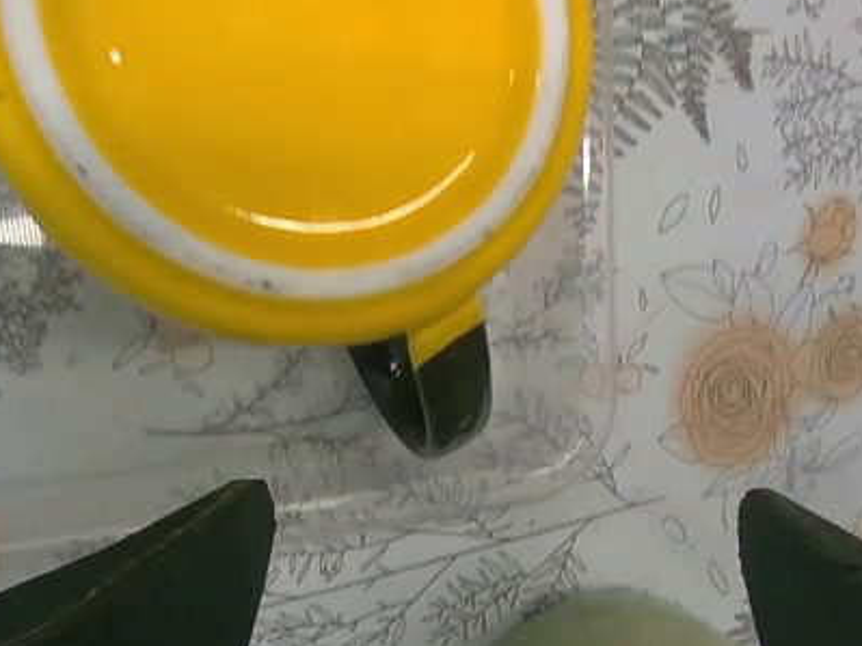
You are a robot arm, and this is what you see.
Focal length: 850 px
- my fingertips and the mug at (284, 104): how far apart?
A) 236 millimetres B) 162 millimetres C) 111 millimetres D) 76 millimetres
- D
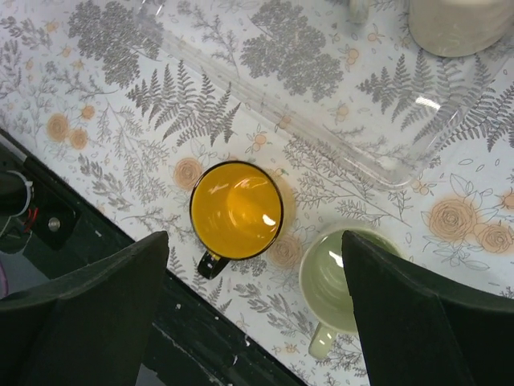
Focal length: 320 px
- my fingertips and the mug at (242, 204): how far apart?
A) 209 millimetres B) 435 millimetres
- A
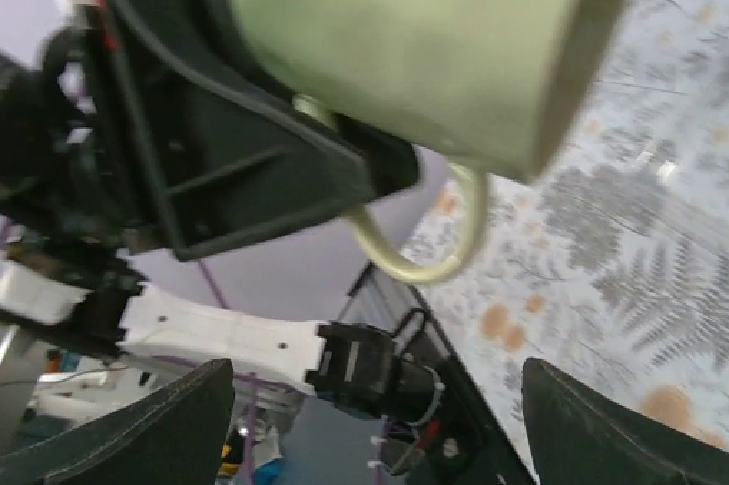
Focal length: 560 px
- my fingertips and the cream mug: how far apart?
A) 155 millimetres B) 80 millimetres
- B
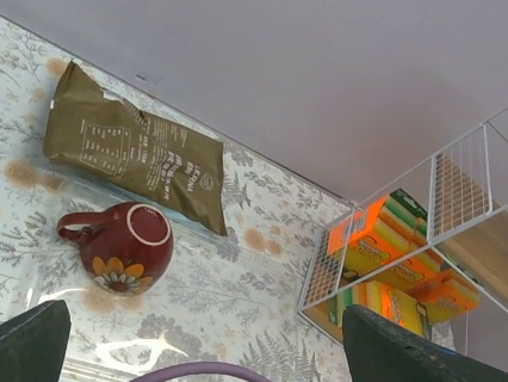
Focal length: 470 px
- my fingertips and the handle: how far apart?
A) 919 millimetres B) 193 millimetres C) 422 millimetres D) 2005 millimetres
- C
